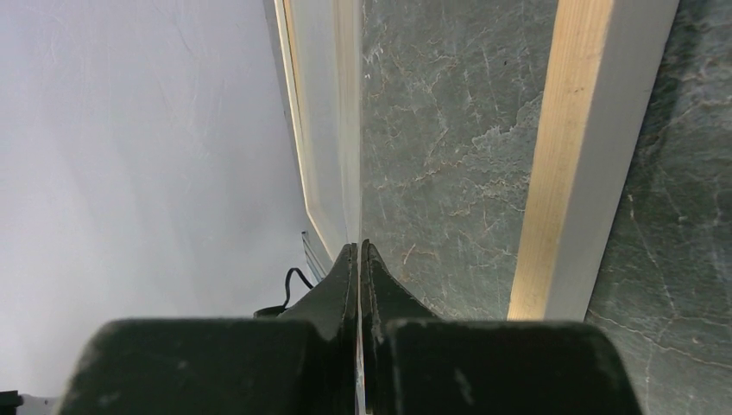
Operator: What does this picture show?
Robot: It shows a black two-fingered gripper over a veined, stone-look surface, with a pale wooden bar and a thin framed panel nearby.
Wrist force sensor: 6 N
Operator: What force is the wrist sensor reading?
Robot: 6 N
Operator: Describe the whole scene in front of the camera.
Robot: A dark gripper with two pointed fingers reaches in from the bottom of the view over a grey-green, marbled surface with pale veins. A light wooden bar lies on the right, and a thin pale-edged panel or frame stands near the middle. A plain pale surface fills the left side, with a bit of black cable near the gripper.
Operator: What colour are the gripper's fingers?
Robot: The gripper's fingers are black.
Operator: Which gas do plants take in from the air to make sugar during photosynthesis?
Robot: Plants take in carbon dioxide.
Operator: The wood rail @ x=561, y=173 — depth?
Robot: 10.7cm
